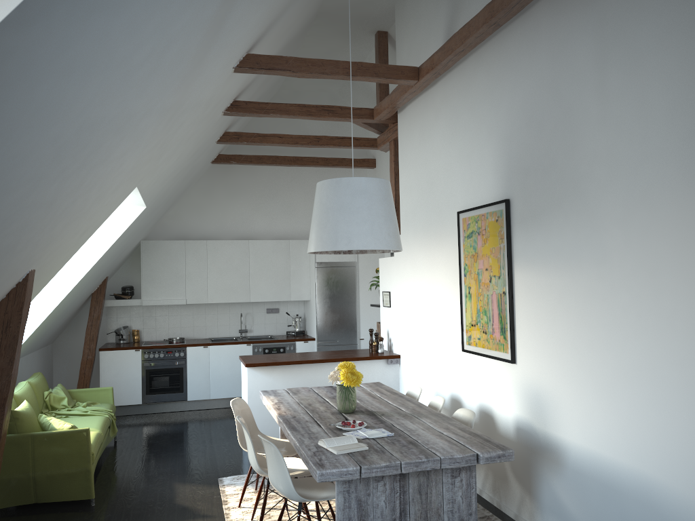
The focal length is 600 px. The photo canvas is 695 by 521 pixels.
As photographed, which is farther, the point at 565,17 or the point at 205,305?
the point at 205,305

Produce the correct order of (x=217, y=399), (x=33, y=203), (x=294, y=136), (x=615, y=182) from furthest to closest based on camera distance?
(x=217, y=399) → (x=294, y=136) → (x=615, y=182) → (x=33, y=203)

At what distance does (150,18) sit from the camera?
255 centimetres

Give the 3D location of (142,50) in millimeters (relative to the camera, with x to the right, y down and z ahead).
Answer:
(-938, -963, 2758)

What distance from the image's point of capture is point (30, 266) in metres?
3.98

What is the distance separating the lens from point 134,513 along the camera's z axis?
461 cm

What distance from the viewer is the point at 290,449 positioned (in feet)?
15.7

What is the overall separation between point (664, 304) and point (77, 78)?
284 centimetres

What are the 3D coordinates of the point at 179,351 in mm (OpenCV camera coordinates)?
(-2290, 1244, 8205)

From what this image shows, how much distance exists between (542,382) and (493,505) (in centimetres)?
125

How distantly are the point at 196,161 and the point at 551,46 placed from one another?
15.3 ft

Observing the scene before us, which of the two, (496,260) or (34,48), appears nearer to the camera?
(34,48)

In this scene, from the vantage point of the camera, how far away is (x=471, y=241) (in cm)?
487

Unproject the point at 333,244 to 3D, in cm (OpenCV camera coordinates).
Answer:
(-9, -11, 410)

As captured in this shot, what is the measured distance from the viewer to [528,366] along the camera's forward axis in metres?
4.14

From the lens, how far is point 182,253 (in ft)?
28.0

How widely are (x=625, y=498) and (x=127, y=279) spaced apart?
7.32 m

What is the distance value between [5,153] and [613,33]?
9.99ft

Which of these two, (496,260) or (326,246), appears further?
(496,260)

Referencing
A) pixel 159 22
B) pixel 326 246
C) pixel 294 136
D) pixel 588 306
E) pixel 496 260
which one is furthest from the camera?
pixel 294 136

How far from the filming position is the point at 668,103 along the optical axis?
2.93 m

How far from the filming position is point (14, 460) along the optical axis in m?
4.66

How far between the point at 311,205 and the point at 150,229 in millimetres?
2498
